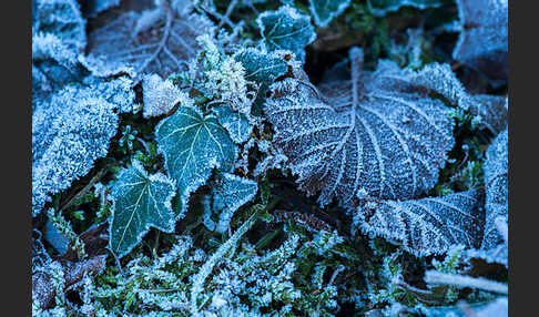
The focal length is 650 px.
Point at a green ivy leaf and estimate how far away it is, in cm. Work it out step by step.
Location: (193, 150)
Opposite edges: (184, 211), (193, 106)
Size in pixels = sqrt((193 - 184)^2 + (211 - 106)^2) = 105 px
Physical size ≈ 4.0 cm
Depth = focal length * physical size / size in pixels = 650 * 4.0 / 105 = 24.8 cm
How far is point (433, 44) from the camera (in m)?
0.33
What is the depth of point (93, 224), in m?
0.26
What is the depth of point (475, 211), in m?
0.26
